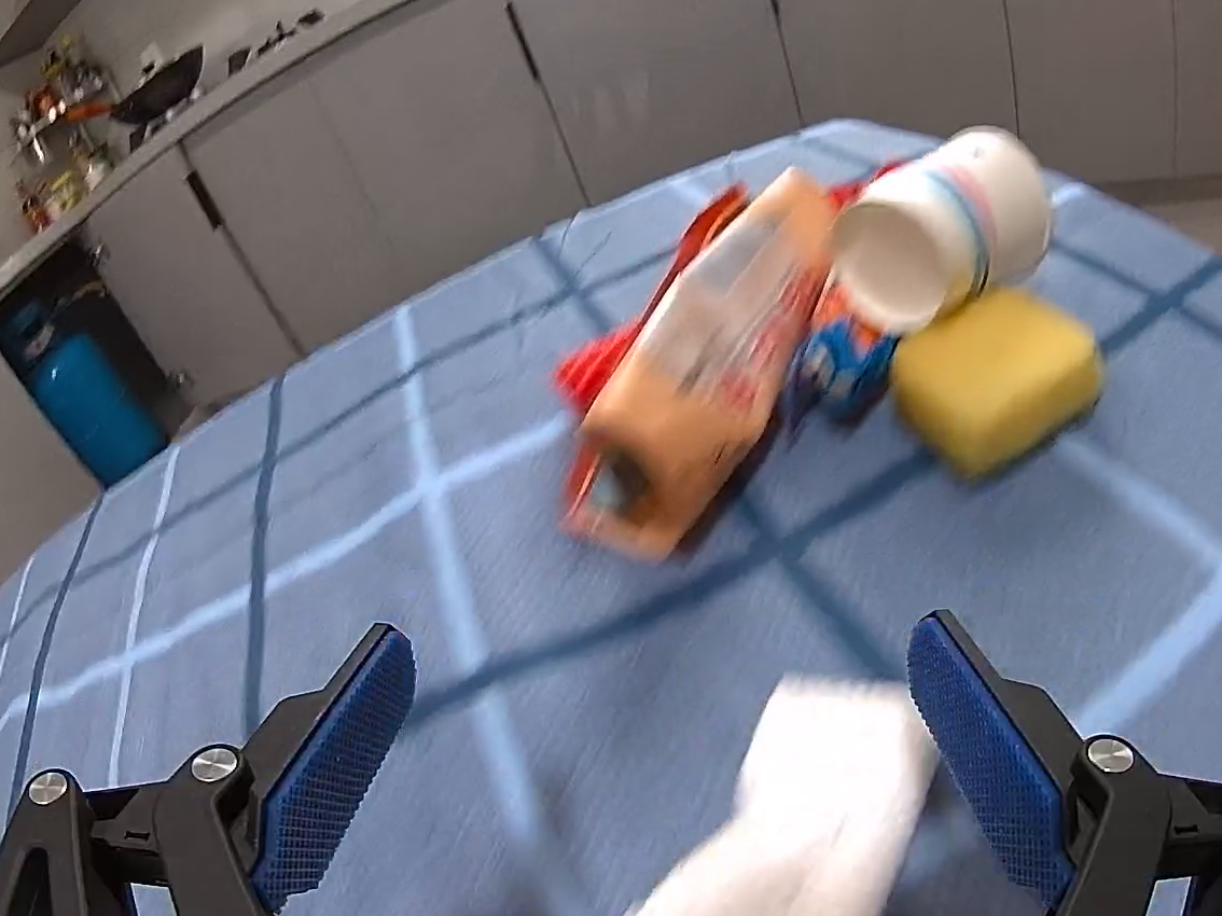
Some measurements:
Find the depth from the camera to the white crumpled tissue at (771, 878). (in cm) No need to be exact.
11 centimetres
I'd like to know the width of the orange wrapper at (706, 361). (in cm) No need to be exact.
6 centimetres
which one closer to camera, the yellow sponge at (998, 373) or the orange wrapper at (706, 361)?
the yellow sponge
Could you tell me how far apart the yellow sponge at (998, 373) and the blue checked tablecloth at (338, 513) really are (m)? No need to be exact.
0.28 metres
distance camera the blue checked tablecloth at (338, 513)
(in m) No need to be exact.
0.29 metres
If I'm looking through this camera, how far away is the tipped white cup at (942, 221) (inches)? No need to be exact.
8 inches
